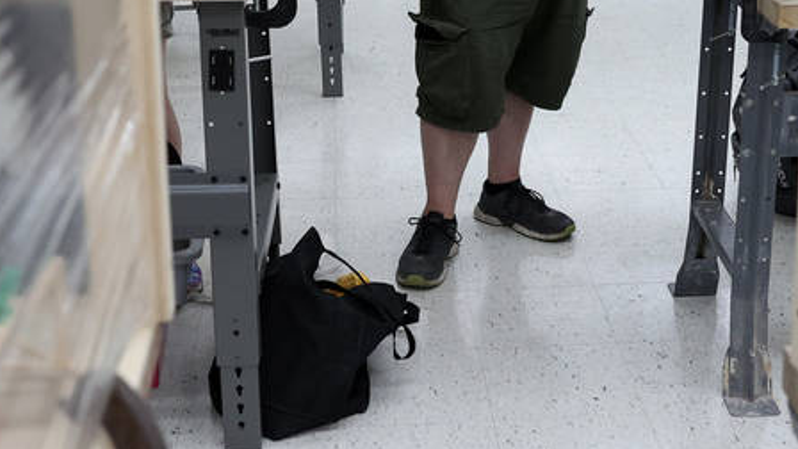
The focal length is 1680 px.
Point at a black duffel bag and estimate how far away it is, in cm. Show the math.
Position in the image: (321, 339)
Endpoints: (276, 440), (351, 264)
Size in the image = sqrt((351 - 276)^2 + (440 - 264)^2) = 191 px
Real size ≈ 40.6 cm
Depth = focal length * real size / size in the image = 1680 * 40.6 / 191 = 357.1 cm
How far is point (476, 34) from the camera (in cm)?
414.6
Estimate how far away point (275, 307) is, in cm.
356.7
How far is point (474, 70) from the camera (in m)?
4.19
